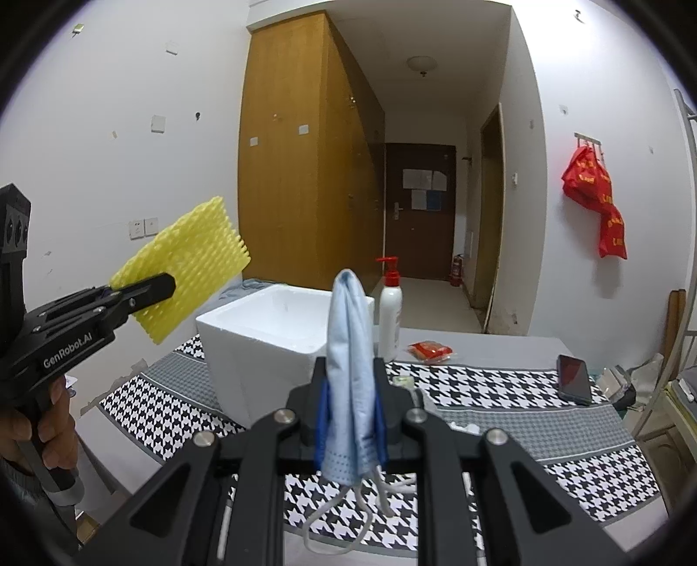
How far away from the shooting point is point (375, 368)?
0.104m

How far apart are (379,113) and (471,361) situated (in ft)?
11.635

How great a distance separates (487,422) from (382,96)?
12.148 feet

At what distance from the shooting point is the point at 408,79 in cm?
220.3

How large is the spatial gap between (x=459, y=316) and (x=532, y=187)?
1.659 meters

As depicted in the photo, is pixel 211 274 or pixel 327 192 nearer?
pixel 211 274

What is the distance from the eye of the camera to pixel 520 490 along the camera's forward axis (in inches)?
1.88

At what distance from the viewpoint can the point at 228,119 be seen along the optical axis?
1.328 meters

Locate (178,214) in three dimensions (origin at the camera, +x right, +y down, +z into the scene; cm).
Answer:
(-90.2, -43.0, 115.4)

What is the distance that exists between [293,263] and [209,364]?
1384mm

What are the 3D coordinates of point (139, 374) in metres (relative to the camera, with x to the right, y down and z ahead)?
(-0.433, 0.162, 0.408)

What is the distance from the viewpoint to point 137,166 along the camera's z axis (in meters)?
0.827

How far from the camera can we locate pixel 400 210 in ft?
12.451

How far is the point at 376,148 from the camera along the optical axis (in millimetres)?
2946

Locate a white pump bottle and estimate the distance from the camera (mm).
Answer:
[390,314], 476 mm

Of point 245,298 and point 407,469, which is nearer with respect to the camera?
point 407,469

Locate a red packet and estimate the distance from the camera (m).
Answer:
(431, 351), 0.501 m

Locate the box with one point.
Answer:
[262, 331]

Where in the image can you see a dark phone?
[575, 379]

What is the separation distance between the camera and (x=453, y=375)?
45.4 cm

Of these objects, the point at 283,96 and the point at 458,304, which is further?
the point at 458,304

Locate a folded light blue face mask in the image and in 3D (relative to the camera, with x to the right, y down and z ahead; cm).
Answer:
(351,344), at (0.1, 1.9, 10.5)
